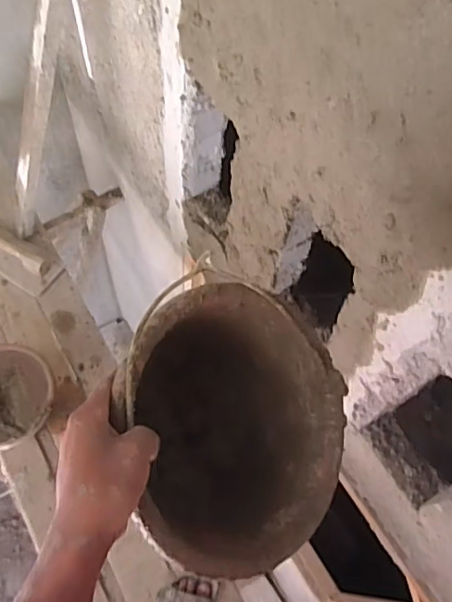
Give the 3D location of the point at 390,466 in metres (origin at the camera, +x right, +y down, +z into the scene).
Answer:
(0.321, 0.323, 1.090)

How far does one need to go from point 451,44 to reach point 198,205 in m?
0.919

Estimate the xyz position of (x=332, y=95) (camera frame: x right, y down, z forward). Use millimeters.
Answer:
(124, -238, 635)

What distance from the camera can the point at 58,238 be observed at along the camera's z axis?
1.937 m

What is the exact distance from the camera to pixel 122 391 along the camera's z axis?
434 millimetres

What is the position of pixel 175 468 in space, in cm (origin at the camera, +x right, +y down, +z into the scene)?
(-5.4, 17.8, 58.9)

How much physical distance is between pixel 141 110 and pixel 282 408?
3.279ft

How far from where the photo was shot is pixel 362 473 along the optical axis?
1.193m

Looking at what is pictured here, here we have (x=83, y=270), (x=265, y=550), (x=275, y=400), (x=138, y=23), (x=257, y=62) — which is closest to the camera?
(x=265, y=550)

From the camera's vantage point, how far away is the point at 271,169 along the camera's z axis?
0.858m

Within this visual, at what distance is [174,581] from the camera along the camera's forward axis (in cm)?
127.8

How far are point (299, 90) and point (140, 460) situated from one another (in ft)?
1.627

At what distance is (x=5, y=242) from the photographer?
164.3cm

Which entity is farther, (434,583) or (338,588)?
(338,588)

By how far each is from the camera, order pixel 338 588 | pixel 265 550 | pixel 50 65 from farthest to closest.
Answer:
pixel 338 588, pixel 50 65, pixel 265 550

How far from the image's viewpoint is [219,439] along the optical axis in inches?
24.13

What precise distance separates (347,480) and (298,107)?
34.84 inches

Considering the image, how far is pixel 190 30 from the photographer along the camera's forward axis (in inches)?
33.95

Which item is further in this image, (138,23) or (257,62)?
(138,23)

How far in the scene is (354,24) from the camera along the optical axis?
54.8 cm

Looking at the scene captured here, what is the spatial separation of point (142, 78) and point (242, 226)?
17.70 inches

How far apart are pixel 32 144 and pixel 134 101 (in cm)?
28.7

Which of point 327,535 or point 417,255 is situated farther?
point 327,535
